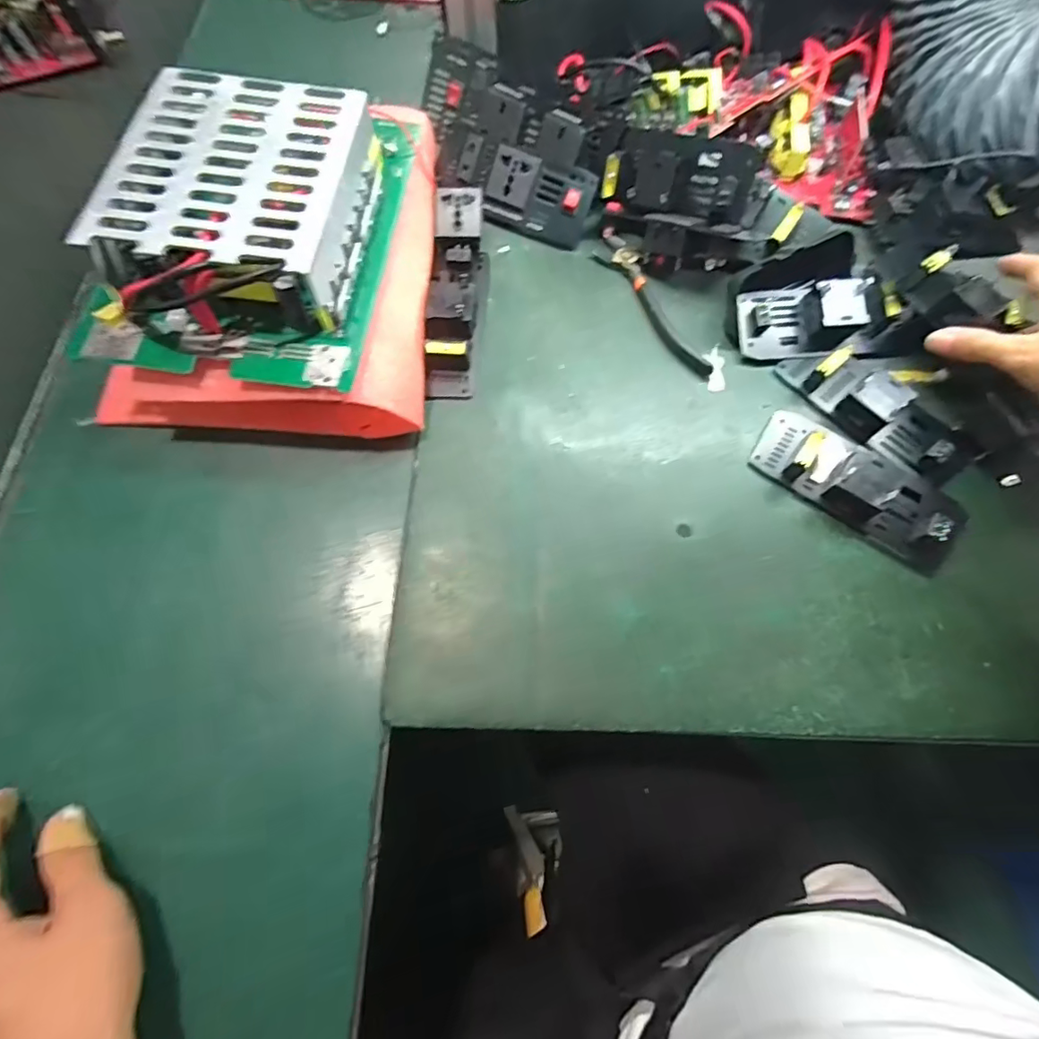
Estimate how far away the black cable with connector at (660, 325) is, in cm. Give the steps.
Opposite edges: (606, 244), (725, 388)
Physical span ~ 15.1 cm
Apparent span = sqrt((725 - 606)**2 + (388 - 244)**2) = 187 px
Focal length ~ 520 px
Distance = focal length * physical span / apparent span = 520 * 15.1 / 187 = 42.0 cm
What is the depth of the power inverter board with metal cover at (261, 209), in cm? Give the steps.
Opposite edges: (75, 220), (388, 261)
Physical span ~ 21.2 cm
Apparent span = sqrt((388 - 75)**2 + (261 - 220)**2) = 316 px
Distance = focal length * physical span / apparent span = 520 * 21.2 / 316 = 34.9 cm
